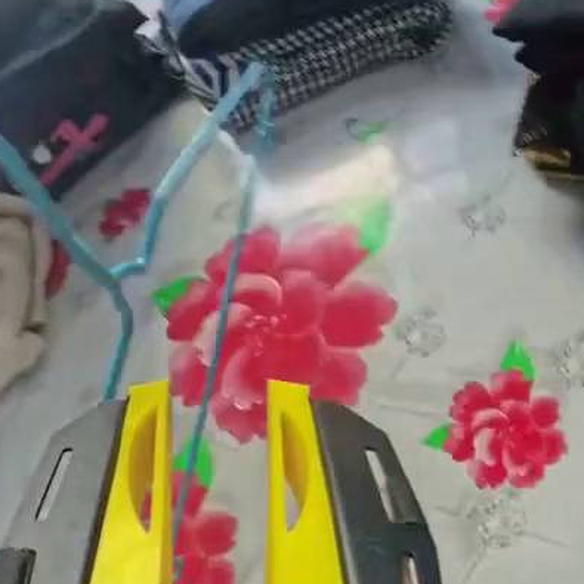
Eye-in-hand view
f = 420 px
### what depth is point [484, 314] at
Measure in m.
0.282 m

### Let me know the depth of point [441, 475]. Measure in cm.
23.7 cm

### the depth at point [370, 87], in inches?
17.5 in

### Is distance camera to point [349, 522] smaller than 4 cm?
nope

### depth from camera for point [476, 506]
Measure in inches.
8.7 in

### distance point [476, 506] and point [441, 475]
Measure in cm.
2.9 cm

